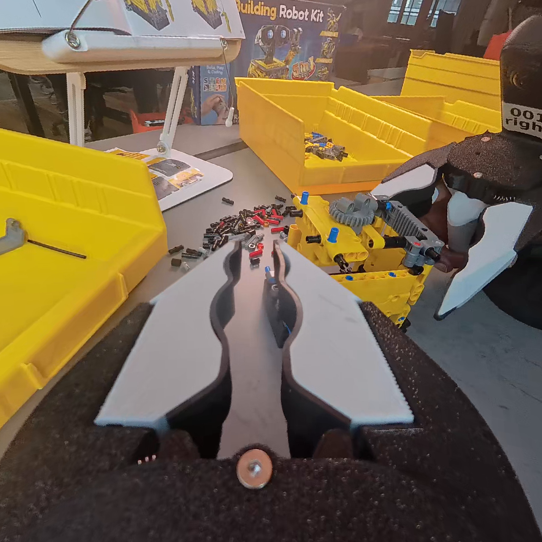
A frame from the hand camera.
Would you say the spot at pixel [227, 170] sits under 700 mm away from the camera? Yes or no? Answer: Yes
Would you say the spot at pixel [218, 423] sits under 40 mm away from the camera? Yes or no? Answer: No
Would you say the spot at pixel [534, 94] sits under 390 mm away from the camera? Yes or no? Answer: Yes
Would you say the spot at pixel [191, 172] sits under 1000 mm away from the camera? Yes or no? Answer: Yes
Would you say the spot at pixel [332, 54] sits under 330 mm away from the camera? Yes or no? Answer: No
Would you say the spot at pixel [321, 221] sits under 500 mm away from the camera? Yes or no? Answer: Yes
